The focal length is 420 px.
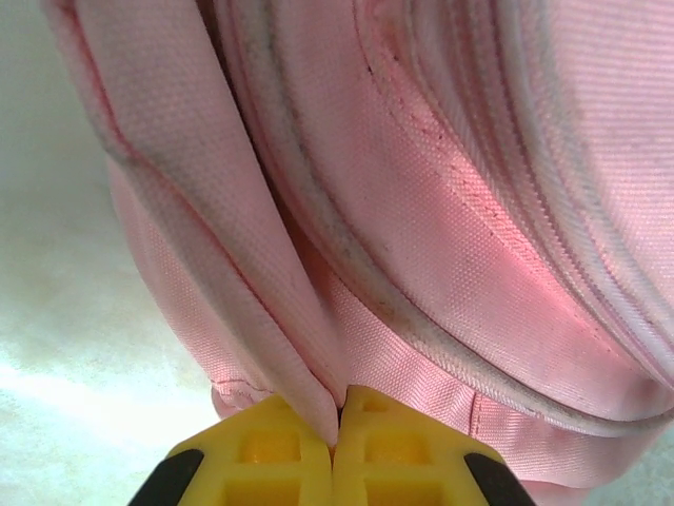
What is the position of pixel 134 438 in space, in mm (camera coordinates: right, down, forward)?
(-64, 59, 133)

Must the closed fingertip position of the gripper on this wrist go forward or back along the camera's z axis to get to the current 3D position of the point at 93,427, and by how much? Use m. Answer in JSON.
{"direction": "forward", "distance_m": 0.033}

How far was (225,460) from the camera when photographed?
61 mm

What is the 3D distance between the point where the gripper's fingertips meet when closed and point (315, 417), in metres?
0.024

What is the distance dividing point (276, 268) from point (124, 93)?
1.36 inches

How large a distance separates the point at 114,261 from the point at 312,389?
3.05 inches

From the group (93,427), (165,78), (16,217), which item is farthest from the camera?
(93,427)

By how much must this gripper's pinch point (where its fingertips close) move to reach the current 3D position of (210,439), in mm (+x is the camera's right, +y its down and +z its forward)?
(-20, -4, -26)

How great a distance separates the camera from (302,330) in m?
0.075

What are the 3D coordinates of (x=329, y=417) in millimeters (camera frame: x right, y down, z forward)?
(0, 28, 72)

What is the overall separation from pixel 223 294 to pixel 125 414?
8.9cm

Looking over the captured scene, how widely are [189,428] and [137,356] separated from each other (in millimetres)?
34

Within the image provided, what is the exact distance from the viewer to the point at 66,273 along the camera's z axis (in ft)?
0.371

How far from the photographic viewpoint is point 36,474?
0.397ft

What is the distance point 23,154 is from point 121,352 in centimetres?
6.1

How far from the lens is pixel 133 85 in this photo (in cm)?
5.8

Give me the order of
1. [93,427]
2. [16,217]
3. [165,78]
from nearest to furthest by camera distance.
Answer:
[165,78] → [16,217] → [93,427]

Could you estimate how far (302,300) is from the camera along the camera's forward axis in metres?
0.075

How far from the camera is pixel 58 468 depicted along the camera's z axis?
0.406 ft

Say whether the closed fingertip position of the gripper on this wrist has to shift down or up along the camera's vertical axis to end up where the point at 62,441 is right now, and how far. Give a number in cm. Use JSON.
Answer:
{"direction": "down", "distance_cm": 2.1}

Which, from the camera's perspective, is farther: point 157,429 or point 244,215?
point 157,429

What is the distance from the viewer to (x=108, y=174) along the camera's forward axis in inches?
4.30

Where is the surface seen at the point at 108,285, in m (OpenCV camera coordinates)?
(-0.064, 0.008, 0.119)

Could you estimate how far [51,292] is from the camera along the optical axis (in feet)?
0.369

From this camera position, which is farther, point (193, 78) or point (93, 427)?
point (93, 427)

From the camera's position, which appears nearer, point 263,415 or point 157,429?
point 263,415

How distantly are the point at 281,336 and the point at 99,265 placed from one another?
7.3 centimetres
